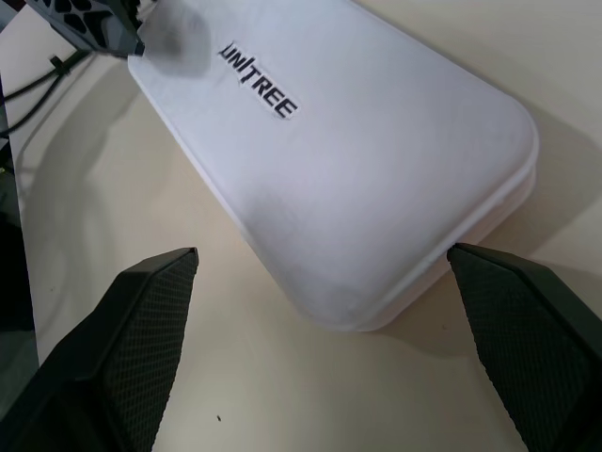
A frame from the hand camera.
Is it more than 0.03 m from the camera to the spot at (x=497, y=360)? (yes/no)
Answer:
yes
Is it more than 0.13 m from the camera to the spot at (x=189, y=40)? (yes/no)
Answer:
yes
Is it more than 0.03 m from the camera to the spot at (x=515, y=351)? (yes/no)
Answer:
yes
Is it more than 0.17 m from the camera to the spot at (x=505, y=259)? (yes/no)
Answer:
no
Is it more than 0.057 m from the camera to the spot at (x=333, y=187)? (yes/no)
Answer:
yes
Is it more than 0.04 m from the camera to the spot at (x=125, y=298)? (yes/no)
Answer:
yes
